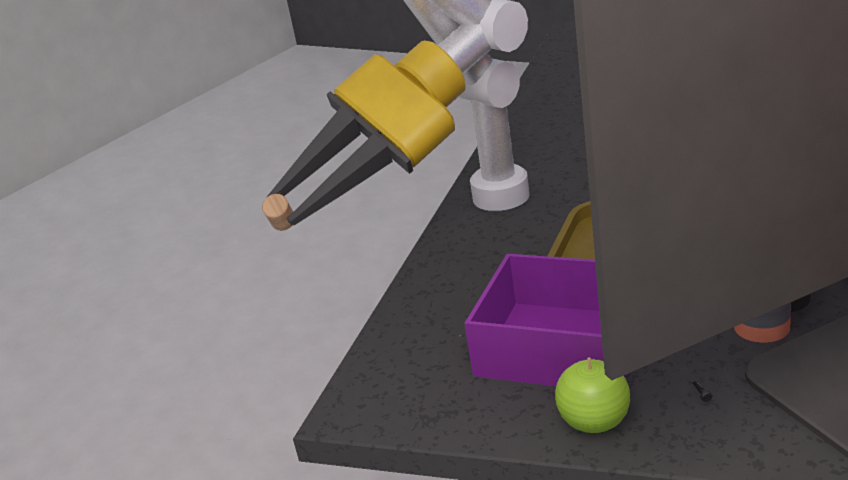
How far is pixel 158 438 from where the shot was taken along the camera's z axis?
7.888 ft

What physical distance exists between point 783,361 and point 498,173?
1.402 feet

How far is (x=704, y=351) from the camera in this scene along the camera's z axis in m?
0.882

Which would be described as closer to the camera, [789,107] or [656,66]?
[656,66]

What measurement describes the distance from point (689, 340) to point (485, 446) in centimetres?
21.7

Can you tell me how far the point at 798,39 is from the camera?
2.013 ft

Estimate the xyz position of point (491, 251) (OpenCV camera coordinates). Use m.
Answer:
(0.074, 0.013, 1.095)

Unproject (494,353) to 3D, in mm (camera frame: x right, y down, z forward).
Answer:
(63, 101, 880)

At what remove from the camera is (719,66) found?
0.596m

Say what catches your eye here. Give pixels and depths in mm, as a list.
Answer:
- bin [536, 305]: 982 mm

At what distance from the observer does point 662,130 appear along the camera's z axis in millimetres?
596

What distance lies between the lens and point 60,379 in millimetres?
2699

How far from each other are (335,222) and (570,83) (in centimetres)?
184.8

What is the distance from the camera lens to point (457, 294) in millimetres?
1029

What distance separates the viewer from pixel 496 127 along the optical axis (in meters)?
1.132

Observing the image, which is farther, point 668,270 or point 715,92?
point 668,270

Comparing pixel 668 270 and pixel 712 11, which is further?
pixel 668 270

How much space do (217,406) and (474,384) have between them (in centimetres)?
170.8
